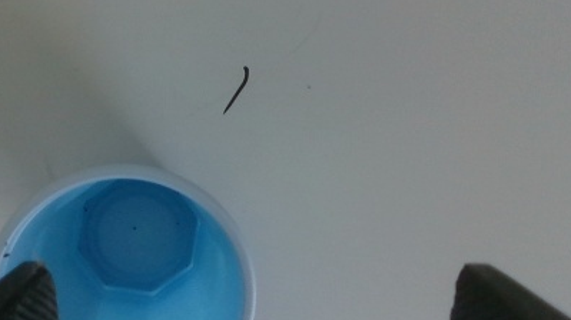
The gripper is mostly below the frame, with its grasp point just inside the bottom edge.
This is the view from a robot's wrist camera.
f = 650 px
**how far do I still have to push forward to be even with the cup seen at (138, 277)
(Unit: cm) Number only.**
11.5

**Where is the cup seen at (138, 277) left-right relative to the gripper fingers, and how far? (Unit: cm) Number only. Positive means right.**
-3.9

